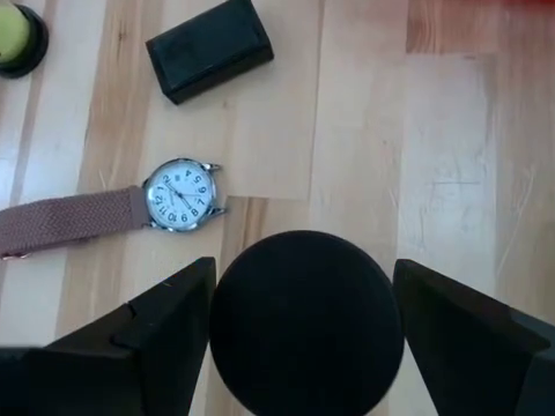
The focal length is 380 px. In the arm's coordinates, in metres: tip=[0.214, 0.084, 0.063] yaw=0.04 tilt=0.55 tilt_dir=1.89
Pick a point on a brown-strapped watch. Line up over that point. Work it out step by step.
Brown-strapped watch: at (170, 206)
Going straight down, the gripper lands at: (307, 275)
Gap right in the picture ~ -0.075 m
Gap up in the picture ~ 0.035 m
Picture right, in the arm's axes = (cos(yaw), sin(yaw)) = (cos(0.04), sin(0.04)) = (0.999, 0.040)
Picture up, in the arm's axes = (-sin(yaw), cos(yaw)) = (-0.040, 0.999)
Move = gap right * picture right + gap up * picture up = -0.075 * (0.999, 0.040) + 0.035 * (-0.040, 0.999) = (-0.076, 0.032) m
Goal = tip + move = (0.214, 0.084) + (-0.076, 0.032) = (0.138, 0.116) m
Length of the move = sqrt((-0.076)**2 + 0.032**2) = 0.082 m
Already lined up (within 0.02 m)? 0.082 >= 0.02, so no
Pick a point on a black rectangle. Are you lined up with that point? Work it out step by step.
Black rectangle: at (216, 45)
Going straight down, the gripper lands at: (307, 275)
Gap right in the picture ~ -0.049 m
Gap up in the picture ~ 0.117 m
Picture right, in the arm's axes = (cos(yaw), sin(yaw)) = (cos(0.04), sin(0.04)) = (0.999, 0.040)
Picture up, in the arm's axes = (-sin(yaw), cos(yaw)) = (-0.040, 0.999)
Move = gap right * picture right + gap up * picture up = -0.049 * (0.999, 0.040) + 0.117 * (-0.040, 0.999) = (-0.054, 0.115) m
Goal = tip + move = (0.214, 0.084) + (-0.054, 0.115) = (0.160, 0.199) m
Length of the move = sqrt((-0.054)**2 + 0.115**2) = 0.127 m
Lined up (within 0.02 m)? 0.127 >= 0.02, so no
